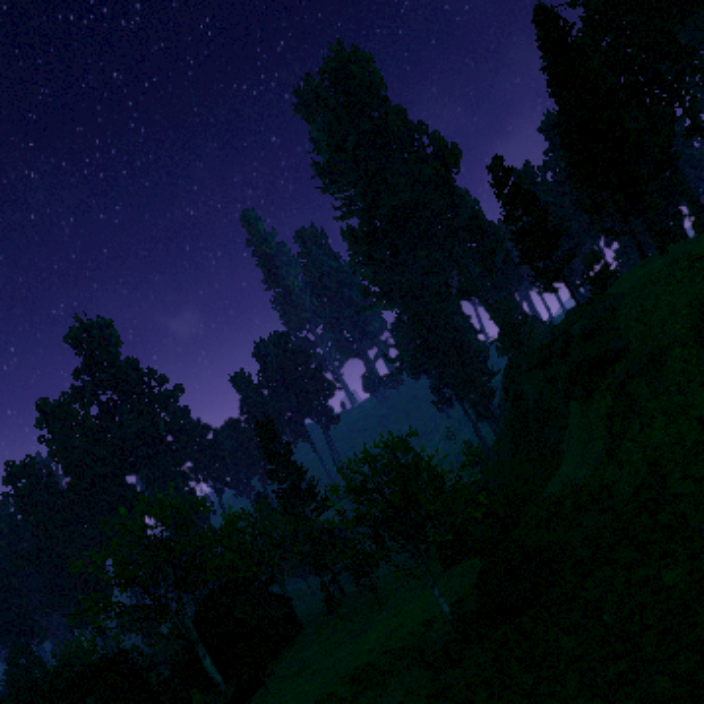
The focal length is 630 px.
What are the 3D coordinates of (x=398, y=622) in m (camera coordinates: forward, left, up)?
(40.82, -3.19, -18.56)

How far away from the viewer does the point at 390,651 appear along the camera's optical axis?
34.5 m

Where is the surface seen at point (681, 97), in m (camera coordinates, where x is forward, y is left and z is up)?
(59.20, -29.77, 22.49)

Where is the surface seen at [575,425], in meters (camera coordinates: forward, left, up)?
(42.15, -15.43, -5.08)

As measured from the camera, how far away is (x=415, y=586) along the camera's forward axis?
4839cm

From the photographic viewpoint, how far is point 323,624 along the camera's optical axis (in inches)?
2327

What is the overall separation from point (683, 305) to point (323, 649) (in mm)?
37283

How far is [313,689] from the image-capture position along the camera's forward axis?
118ft

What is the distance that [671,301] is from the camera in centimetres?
3337

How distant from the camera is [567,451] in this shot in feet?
141

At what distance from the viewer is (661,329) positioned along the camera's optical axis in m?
33.1

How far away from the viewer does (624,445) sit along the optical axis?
32.8m

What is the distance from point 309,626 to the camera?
61511 millimetres
